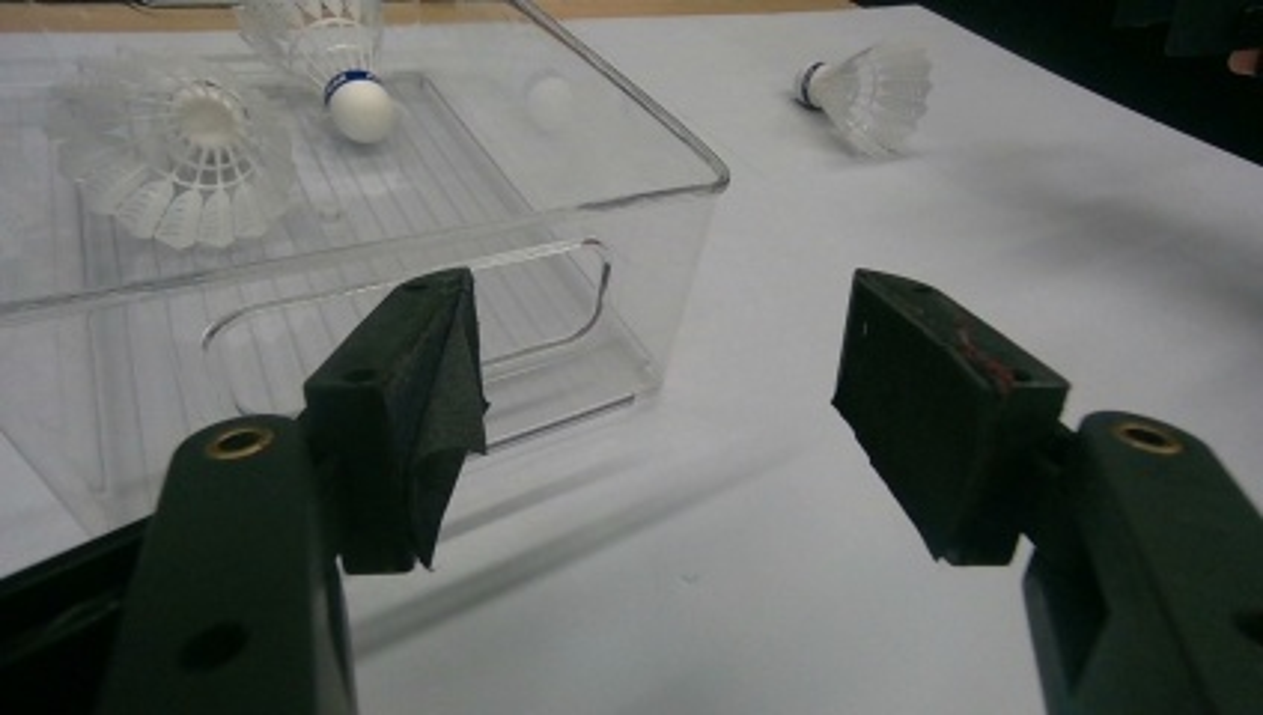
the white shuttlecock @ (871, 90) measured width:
8 centimetres
